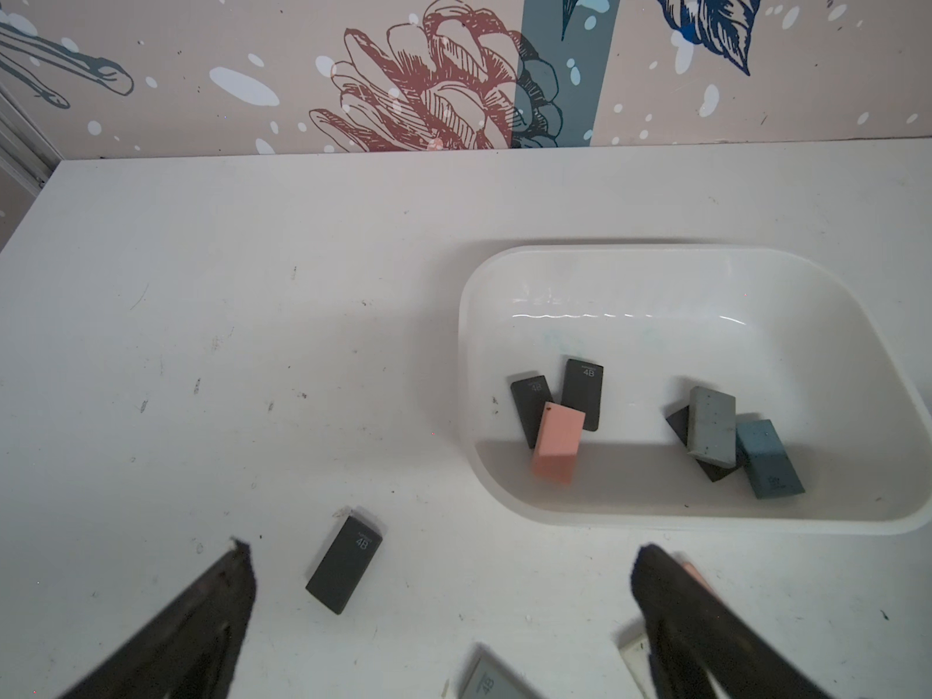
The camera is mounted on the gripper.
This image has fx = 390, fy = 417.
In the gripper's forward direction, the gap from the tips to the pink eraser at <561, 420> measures 14 centimetres.
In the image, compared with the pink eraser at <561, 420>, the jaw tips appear lower.
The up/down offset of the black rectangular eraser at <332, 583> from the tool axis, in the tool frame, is 14 centimetres down.
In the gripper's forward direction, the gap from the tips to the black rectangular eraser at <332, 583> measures 8 centimetres.
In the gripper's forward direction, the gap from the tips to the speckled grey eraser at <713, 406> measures 15 centimetres.
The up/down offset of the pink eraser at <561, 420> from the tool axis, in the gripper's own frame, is 7 centimetres down.
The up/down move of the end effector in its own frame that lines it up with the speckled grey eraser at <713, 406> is 6 centimetres down.
